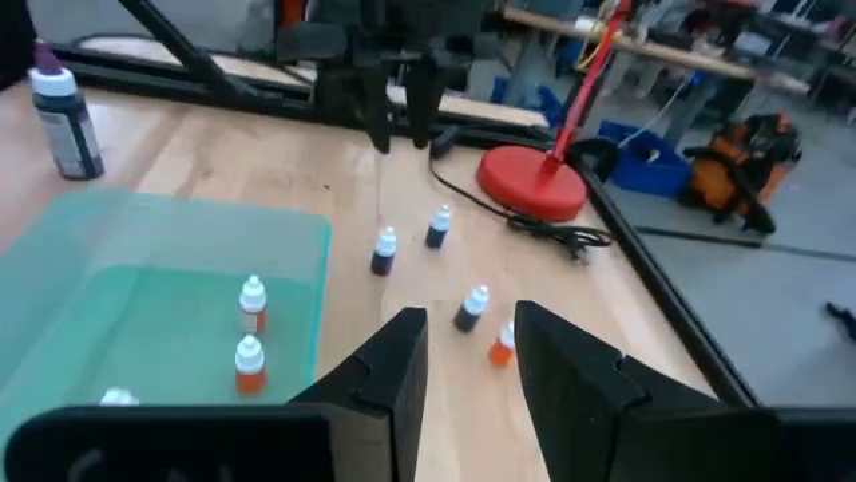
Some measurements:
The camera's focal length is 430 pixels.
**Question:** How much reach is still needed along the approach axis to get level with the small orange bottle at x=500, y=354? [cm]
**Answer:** 19.8

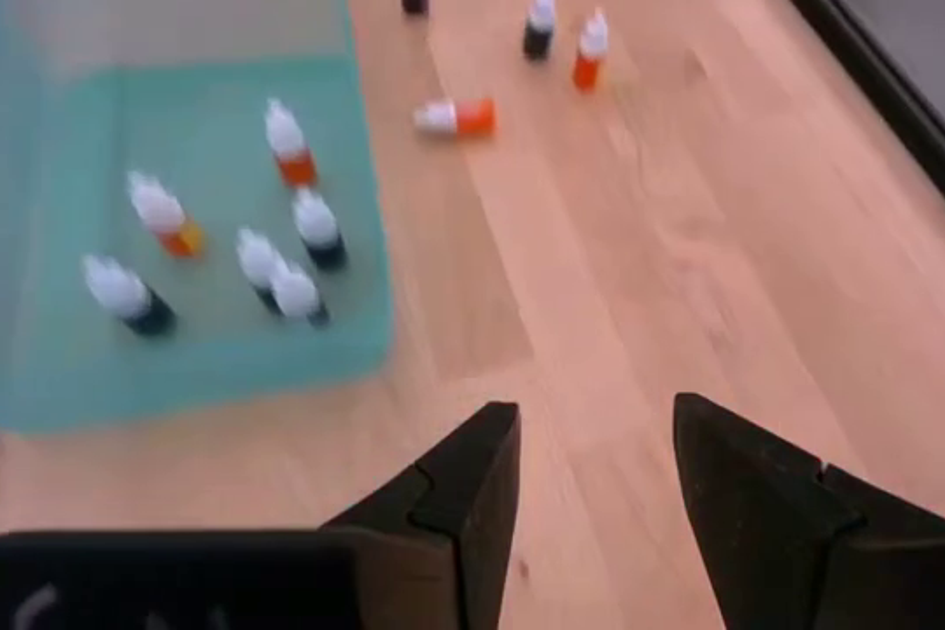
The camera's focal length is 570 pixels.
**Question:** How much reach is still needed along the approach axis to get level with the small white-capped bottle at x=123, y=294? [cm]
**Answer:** 13.2

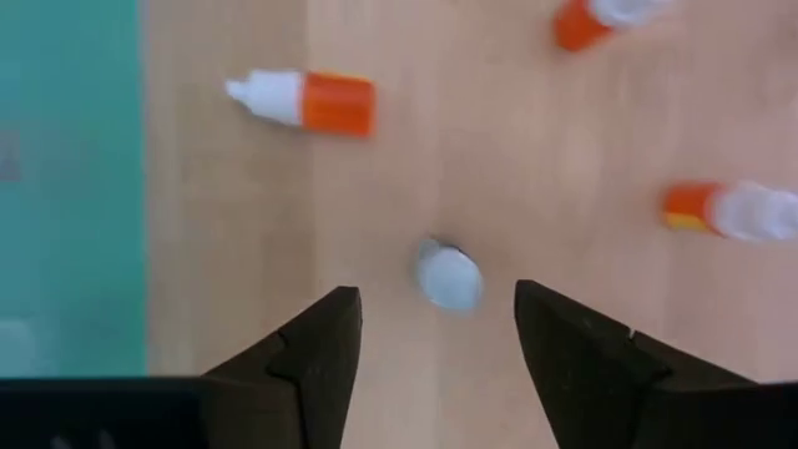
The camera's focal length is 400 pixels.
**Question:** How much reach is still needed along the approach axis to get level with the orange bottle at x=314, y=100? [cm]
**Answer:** 3.7

